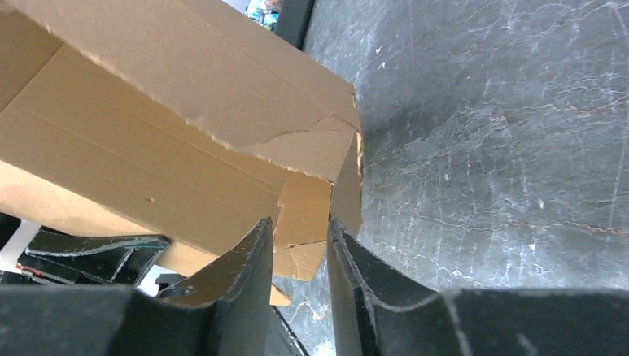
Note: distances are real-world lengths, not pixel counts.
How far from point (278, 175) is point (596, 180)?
0.234 m

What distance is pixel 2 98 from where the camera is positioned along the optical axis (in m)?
0.241

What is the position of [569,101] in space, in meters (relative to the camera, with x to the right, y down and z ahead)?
(0.137, -0.041, 0.194)

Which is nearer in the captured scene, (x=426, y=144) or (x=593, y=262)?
(x=593, y=262)

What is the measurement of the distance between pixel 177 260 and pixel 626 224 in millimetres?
334

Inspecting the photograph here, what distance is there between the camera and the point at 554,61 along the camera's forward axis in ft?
0.673

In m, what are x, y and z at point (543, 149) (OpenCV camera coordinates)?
(0.129, -0.016, 0.202)

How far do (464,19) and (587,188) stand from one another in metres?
0.162

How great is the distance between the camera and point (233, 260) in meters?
0.095

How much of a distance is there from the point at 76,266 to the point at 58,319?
0.353 m

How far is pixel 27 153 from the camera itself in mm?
247

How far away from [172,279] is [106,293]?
596mm

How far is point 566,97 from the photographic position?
0.195m

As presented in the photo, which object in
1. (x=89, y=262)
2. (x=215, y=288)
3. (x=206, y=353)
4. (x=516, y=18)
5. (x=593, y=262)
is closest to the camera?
(x=206, y=353)

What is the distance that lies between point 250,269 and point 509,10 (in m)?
0.250

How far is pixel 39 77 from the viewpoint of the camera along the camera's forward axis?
252 millimetres

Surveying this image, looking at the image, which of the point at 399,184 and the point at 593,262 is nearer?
the point at 593,262

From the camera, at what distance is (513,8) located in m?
0.236

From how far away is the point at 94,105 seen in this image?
0.269 metres

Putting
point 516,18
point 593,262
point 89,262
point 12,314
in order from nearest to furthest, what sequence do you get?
1. point 12,314
2. point 593,262
3. point 516,18
4. point 89,262

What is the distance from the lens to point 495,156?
0.751 feet

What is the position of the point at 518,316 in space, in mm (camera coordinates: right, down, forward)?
(19, 13, 33)

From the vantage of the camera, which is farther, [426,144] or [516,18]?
[426,144]
